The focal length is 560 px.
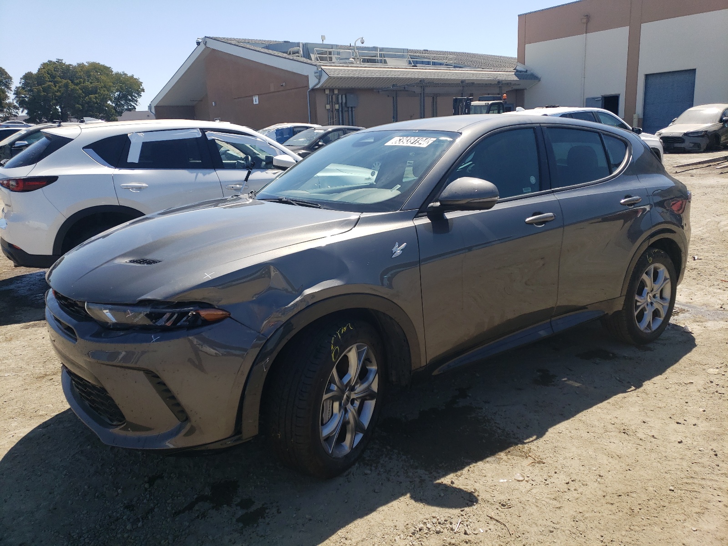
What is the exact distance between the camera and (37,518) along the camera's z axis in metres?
2.49

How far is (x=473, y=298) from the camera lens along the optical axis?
309 centimetres

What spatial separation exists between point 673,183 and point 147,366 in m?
3.99

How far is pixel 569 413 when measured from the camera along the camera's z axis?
3318 mm

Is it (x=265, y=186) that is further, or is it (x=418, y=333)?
(x=265, y=186)

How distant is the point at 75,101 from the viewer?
71.1 meters

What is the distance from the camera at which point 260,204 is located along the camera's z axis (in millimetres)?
3270

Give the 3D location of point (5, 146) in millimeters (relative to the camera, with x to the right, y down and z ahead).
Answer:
(-5509, -1946, 8570)

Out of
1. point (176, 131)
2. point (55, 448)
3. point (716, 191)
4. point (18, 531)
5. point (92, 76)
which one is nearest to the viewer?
point (18, 531)

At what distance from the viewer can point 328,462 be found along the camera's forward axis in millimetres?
2615

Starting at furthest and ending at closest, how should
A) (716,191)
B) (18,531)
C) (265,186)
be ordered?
(716,191)
(265,186)
(18,531)

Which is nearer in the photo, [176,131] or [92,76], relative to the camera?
[176,131]

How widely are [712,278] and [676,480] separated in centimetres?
391

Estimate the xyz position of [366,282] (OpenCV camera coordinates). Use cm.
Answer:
(1, 5, 262)

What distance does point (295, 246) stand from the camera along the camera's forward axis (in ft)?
8.31

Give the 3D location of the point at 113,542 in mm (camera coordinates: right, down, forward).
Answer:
(-1049, 1127, 2334)

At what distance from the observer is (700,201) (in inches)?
396

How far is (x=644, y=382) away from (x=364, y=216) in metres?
2.27

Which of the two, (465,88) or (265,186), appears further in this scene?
(465,88)

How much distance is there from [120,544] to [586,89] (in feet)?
111

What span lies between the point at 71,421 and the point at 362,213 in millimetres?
2126

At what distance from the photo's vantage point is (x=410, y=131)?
357 cm

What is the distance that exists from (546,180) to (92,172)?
4.17 m
